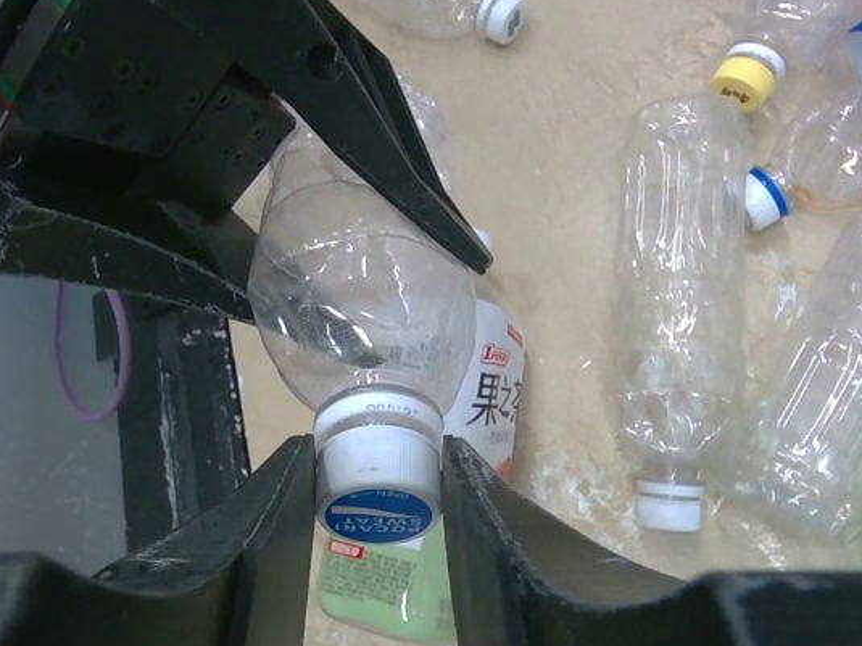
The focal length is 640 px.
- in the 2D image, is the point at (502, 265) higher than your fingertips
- Yes
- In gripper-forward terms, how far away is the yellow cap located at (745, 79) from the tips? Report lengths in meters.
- 0.244 meters
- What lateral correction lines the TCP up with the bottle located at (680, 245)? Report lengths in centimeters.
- Right: 14.2 centimeters
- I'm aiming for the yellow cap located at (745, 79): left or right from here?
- Right
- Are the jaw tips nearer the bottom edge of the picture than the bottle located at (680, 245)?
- Yes
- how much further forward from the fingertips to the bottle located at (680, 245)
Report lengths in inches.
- 6.3 inches
